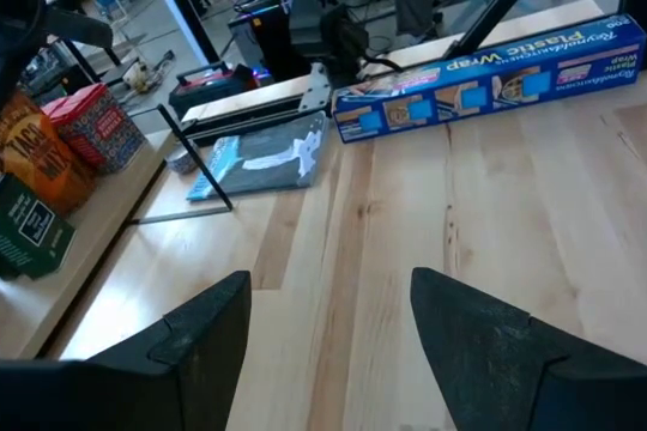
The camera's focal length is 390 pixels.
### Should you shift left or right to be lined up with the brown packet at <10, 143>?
Left.

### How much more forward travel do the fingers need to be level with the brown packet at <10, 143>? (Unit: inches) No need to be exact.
10 inches.

